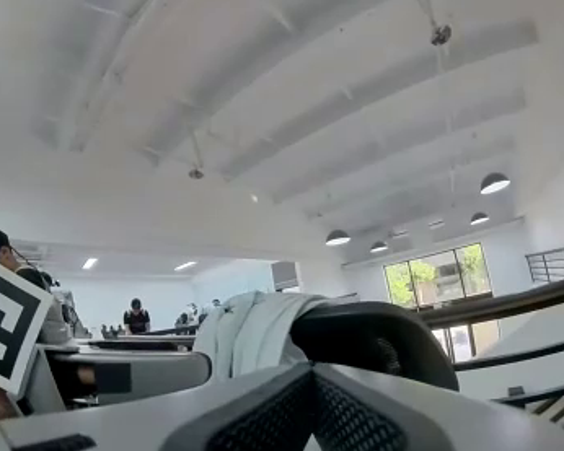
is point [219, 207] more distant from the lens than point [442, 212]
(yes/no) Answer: no
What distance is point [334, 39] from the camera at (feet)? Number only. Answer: 7.5
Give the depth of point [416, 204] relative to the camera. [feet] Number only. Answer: 17.7
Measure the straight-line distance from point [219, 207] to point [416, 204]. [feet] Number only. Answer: 14.6
